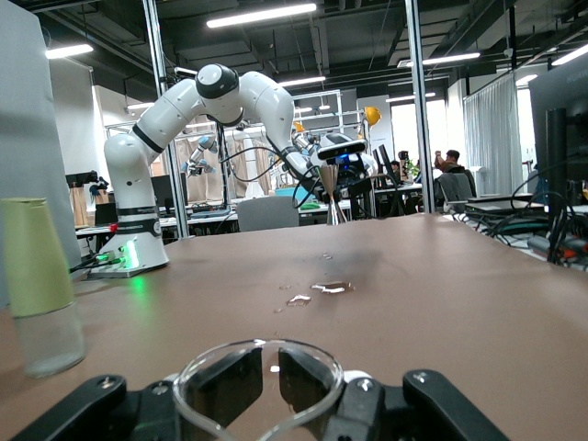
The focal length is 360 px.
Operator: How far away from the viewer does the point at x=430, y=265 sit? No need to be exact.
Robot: 77 cm
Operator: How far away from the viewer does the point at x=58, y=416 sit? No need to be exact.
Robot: 9 cm
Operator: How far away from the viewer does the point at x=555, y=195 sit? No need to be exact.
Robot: 90 cm
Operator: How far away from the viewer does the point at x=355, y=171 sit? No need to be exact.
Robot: 81 cm
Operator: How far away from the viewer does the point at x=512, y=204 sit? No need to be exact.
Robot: 122 cm
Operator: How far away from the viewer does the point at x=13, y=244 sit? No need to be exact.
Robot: 44 cm
